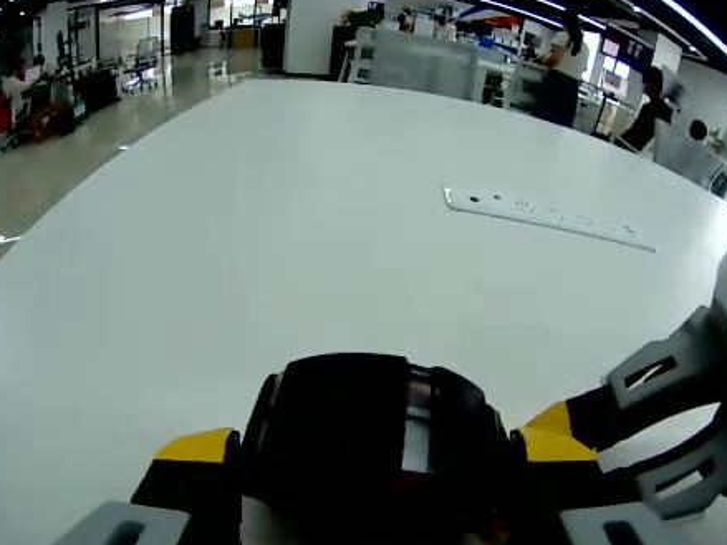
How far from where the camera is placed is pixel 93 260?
228 mm

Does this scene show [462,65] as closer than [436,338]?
No

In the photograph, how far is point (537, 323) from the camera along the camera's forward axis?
224 mm

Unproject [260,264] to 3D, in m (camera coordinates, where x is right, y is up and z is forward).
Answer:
(-0.074, 0.006, 0.245)

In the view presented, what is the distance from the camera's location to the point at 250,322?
0.204 m

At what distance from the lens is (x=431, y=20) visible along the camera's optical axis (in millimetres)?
4238

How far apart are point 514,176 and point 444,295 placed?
285 millimetres

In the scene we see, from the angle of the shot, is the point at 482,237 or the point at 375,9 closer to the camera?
the point at 482,237

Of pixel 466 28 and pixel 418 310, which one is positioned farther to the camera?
pixel 466 28

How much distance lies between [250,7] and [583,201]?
21.472 ft

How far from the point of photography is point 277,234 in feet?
0.901

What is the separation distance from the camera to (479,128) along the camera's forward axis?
600 mm

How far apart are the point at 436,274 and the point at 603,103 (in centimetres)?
366.5

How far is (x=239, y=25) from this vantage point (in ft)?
15.565

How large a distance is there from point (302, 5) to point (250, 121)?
17.002 feet

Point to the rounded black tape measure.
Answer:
(366, 409)

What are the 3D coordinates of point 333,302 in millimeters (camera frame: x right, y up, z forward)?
(-19, -19, 224)

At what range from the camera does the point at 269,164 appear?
1.234 feet
